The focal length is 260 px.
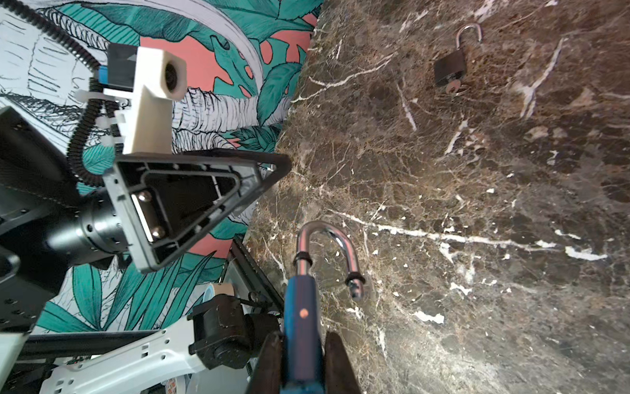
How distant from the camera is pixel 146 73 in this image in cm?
18.2

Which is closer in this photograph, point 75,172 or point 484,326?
point 75,172

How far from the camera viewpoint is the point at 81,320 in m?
0.56

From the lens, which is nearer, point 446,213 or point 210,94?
point 446,213

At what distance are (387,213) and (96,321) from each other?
0.69 meters

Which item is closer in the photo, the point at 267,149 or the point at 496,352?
the point at 496,352

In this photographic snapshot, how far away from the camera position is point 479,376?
0.789 feet

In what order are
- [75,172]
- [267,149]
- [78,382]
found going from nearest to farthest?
[75,172]
[78,382]
[267,149]

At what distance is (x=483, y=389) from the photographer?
236 millimetres

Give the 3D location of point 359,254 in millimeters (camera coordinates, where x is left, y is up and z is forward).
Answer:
(-61, -76, 371)

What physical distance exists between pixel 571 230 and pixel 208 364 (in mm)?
421

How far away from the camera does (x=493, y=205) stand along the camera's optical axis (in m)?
0.26

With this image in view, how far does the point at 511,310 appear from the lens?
0.770 ft

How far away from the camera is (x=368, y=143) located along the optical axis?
1.331ft

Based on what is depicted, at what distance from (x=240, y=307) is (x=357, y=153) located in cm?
29.1

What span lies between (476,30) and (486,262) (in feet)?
0.80

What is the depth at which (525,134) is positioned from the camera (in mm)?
256

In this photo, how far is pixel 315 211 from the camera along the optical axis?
467 mm

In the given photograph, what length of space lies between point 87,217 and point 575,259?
377mm

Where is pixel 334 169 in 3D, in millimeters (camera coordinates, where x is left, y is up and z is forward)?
(-31, 43, 453)

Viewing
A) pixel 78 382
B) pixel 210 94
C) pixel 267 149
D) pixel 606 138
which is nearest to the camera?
pixel 606 138

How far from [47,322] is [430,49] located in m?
0.85

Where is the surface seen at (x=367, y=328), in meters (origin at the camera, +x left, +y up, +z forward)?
(-0.065, -0.156, 0.335)
